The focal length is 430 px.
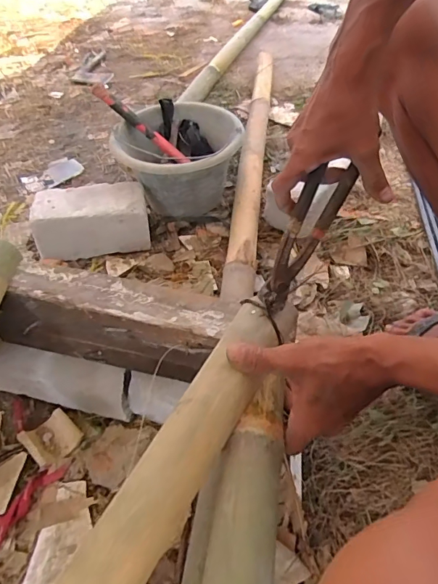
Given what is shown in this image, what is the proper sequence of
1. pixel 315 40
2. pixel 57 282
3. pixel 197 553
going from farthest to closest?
1. pixel 315 40
2. pixel 57 282
3. pixel 197 553

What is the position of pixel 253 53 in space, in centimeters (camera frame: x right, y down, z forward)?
(13.5, -93.9, 155.2)

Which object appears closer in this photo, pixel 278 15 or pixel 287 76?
pixel 287 76

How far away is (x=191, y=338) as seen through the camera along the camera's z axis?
0.497 m

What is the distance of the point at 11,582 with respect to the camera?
1.721 feet

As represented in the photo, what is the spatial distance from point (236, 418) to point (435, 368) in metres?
0.185

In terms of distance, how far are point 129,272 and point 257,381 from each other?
437mm

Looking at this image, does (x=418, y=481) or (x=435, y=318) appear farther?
(x=435, y=318)

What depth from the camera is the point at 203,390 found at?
1.380 ft

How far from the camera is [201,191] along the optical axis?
0.832 m

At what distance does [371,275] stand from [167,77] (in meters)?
1.004

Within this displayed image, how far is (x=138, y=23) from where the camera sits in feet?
5.949

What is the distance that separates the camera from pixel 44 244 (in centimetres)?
79.3

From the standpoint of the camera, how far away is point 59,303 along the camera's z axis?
1.673 ft

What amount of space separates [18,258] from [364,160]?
1.373 ft

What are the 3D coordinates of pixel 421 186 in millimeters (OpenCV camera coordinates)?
(247, -130, 500)

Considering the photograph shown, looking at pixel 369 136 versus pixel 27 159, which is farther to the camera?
pixel 27 159

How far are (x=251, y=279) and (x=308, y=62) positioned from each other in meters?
1.090

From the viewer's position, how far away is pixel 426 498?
7.63 inches

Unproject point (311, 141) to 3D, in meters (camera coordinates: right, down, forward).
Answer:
(0.092, -0.149, 0.403)

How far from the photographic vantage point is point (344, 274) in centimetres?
80.7

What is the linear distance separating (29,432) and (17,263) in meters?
0.221

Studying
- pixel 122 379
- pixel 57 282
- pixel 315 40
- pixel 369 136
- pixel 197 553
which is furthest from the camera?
pixel 315 40
